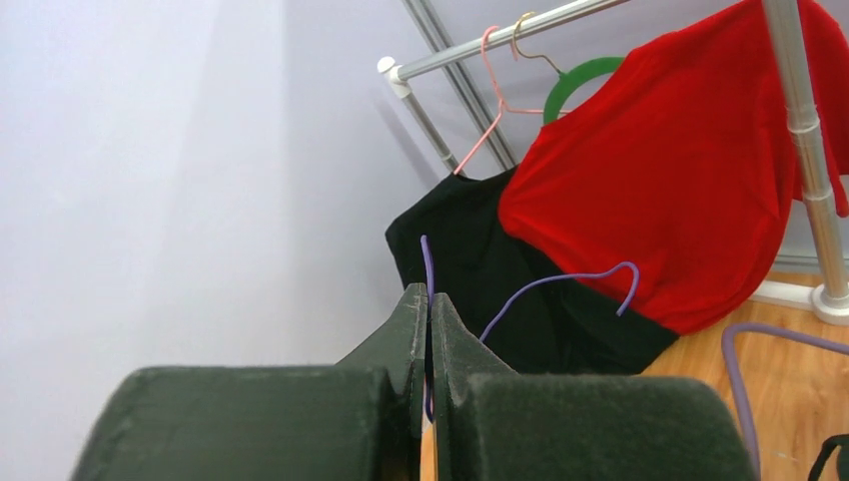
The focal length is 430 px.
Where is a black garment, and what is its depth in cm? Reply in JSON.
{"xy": [561, 333], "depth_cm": 74.8}
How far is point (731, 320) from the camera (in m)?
0.674
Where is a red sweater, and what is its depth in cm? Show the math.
Location: (656, 180)
Endpoints: (596, 95), (788, 214)
Size in the image = √((788 - 596)² + (214 - 95)²) = 226 px
True size ≈ 28.1 cm
Depth = focal length × true size / size in the image = 430 × 28.1 / 226 = 53.5 cm
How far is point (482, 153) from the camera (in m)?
0.917
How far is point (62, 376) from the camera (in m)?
0.477
